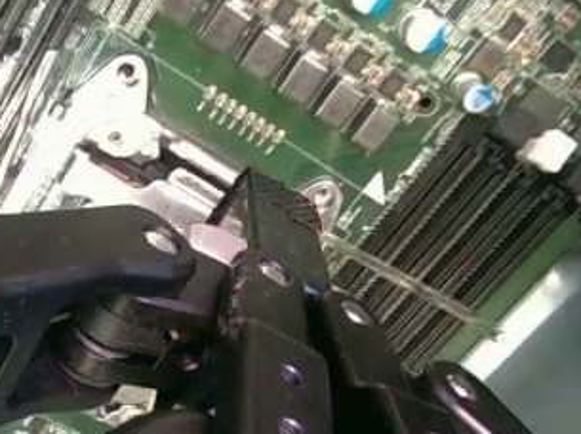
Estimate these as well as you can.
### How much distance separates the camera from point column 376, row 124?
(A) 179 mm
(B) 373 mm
(A) 179 mm

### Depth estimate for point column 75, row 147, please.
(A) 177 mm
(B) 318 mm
(A) 177 mm

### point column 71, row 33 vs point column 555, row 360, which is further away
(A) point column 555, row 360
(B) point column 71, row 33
(A) point column 555, row 360

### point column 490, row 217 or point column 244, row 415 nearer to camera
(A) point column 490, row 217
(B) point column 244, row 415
(B) point column 244, row 415

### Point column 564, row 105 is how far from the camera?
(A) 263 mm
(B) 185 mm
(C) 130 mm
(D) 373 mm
(B) 185 mm

